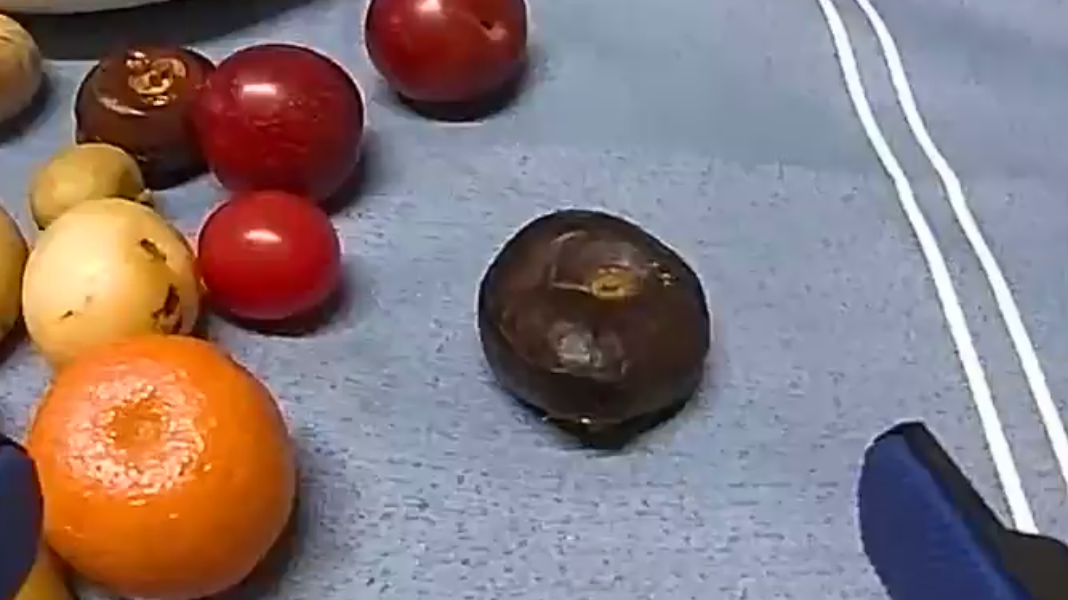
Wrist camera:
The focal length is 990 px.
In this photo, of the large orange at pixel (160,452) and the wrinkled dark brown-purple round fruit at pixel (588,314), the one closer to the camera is the large orange.
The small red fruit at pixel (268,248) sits 0.194 metres from the camera.
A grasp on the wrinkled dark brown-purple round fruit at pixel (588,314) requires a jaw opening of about 0.045 metres.
